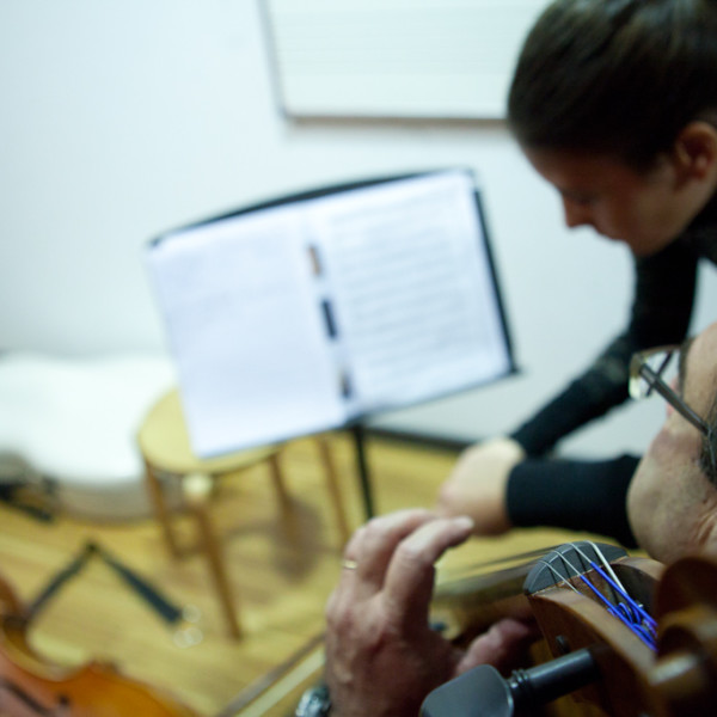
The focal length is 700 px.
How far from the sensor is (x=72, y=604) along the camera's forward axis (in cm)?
177

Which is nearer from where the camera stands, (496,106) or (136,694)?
(136,694)

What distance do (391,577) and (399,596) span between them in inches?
0.7

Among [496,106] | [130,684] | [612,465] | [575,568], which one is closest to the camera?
[575,568]

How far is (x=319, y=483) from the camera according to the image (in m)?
2.04

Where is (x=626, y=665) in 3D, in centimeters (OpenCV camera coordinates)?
(12, 13, 31)

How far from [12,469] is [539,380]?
147cm

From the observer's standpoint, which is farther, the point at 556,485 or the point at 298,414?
the point at 298,414

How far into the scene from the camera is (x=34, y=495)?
2.21 meters

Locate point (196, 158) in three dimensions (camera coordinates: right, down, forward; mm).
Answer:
(-452, -559, 1956)

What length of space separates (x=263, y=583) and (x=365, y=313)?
0.92m

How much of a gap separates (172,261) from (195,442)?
0.30 m

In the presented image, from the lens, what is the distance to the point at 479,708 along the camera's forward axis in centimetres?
35

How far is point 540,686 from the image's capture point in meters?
0.34

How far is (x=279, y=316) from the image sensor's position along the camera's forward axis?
3.67ft

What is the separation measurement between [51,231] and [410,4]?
1.38 meters

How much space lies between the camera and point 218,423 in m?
1.16

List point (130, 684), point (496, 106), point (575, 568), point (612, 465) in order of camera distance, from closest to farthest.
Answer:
point (575, 568), point (612, 465), point (130, 684), point (496, 106)

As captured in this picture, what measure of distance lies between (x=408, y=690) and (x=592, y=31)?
675 mm

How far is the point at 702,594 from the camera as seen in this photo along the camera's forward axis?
267 millimetres

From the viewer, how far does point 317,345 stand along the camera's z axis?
1.12 meters

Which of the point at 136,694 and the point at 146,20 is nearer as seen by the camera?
the point at 136,694

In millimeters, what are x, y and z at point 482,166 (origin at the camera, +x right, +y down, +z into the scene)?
(292, -453, 1654)
